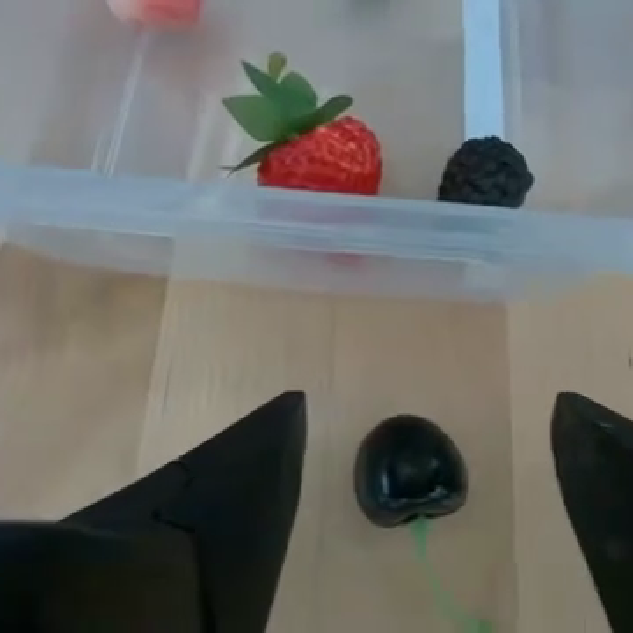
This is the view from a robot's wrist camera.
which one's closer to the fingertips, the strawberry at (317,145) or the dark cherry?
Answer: The dark cherry.
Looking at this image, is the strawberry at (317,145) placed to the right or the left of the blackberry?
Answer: Left.
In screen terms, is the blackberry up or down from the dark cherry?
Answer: Up.
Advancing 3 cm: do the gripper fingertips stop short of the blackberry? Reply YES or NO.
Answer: YES.
